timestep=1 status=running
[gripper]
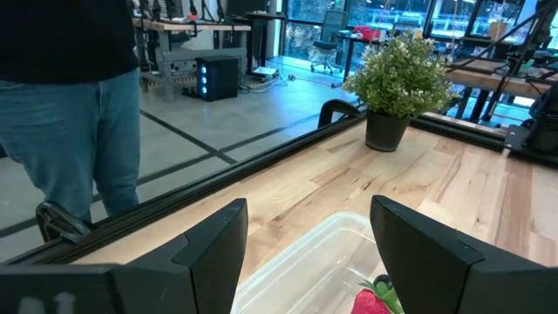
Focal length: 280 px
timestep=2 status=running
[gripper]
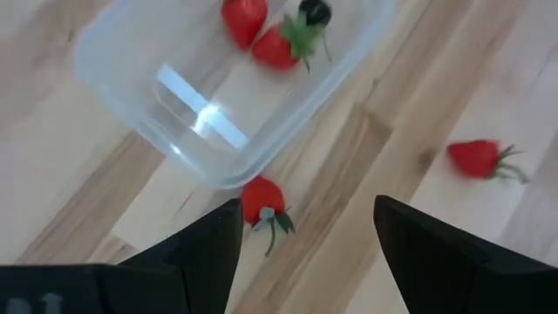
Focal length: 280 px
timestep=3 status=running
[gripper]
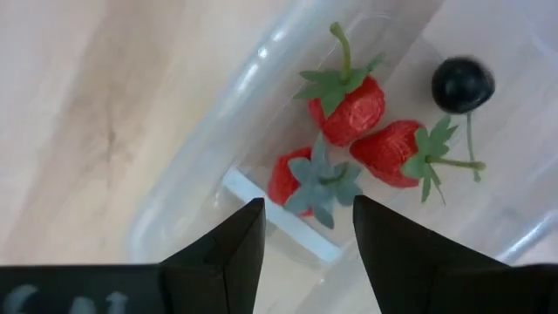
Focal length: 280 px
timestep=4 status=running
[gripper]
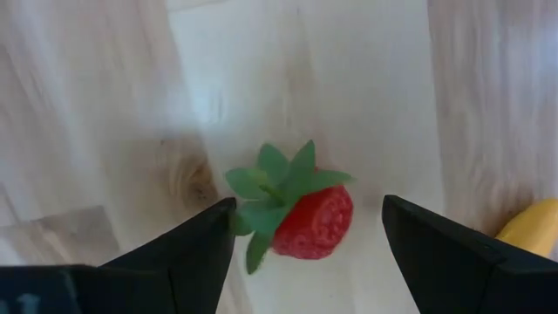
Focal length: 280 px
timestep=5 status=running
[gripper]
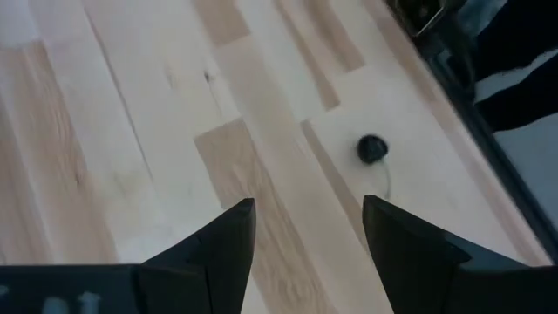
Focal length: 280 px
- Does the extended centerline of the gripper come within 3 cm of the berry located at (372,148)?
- no
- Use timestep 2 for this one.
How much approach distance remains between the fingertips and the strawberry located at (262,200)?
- Estimated 7.2 cm.
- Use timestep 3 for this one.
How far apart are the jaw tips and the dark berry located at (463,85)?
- Distance is 8.5 cm.
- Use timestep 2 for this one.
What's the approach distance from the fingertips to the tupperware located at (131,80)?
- 11.2 cm along the approach axis.
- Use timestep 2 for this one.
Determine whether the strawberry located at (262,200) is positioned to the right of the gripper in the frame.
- no
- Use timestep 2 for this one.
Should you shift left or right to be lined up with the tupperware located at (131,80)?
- Left, no doubt.
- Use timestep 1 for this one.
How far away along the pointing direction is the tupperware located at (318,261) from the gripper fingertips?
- 12.8 cm ahead.
